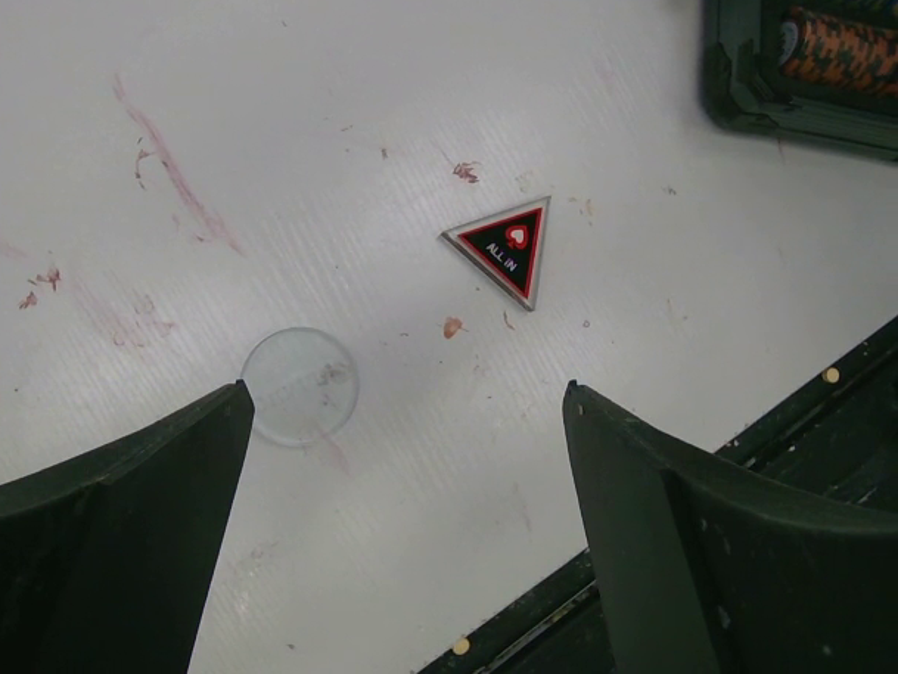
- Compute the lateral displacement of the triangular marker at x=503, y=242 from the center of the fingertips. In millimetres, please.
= right by 49
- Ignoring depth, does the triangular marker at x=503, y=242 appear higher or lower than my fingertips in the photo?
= higher
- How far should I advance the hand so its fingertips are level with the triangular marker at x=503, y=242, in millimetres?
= 172
